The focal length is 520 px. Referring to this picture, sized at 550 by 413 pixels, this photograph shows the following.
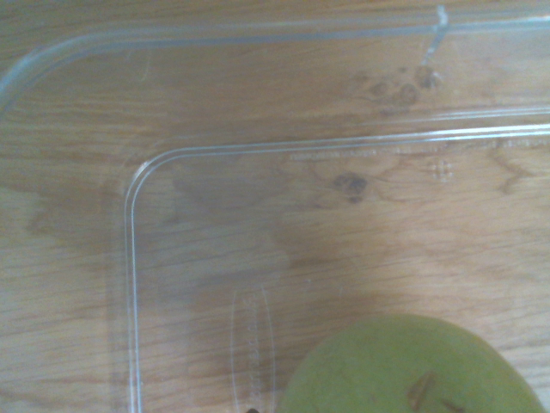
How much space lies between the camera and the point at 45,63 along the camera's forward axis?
0.660ft

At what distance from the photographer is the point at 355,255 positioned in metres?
0.203

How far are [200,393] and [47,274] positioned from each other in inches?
2.91

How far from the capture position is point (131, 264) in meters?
0.201

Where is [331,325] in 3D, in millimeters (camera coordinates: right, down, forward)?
(22, 46, 202)

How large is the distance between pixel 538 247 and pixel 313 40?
11.9 centimetres

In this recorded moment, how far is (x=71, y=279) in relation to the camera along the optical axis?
0.657 feet

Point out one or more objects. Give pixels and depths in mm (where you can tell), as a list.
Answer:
- container (131,258): 201 mm
- apple (412,370)

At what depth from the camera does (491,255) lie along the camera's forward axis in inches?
8.03

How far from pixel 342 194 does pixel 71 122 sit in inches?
4.25

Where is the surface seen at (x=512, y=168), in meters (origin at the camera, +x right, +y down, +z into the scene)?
(0.093, -0.015, 0.205)

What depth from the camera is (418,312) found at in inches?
7.99

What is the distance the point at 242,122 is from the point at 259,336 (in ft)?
0.273

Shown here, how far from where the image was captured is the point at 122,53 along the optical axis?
0.665 feet

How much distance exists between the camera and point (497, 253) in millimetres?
204
